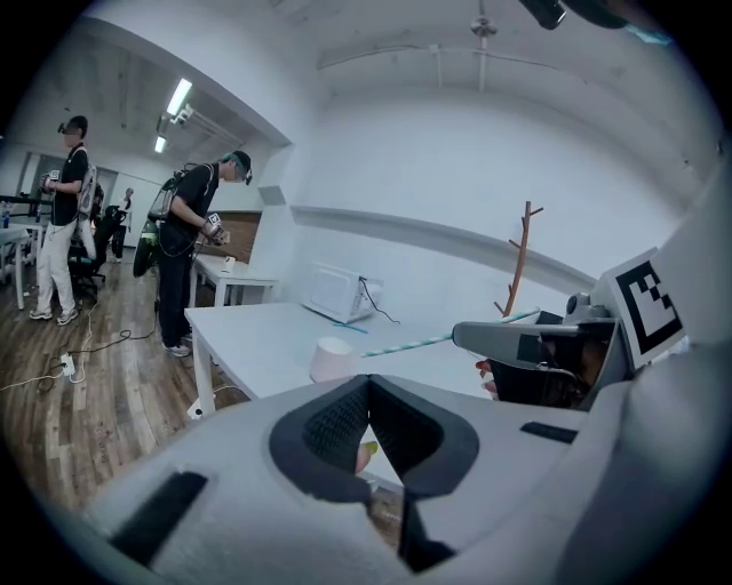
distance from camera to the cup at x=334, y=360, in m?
0.350 m
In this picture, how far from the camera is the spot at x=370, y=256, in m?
1.392 m
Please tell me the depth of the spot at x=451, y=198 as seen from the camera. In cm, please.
104.0 cm
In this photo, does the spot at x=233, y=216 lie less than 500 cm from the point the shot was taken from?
yes
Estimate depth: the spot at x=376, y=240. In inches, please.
54.0 in
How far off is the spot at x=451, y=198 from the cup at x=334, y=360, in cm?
123.9 cm
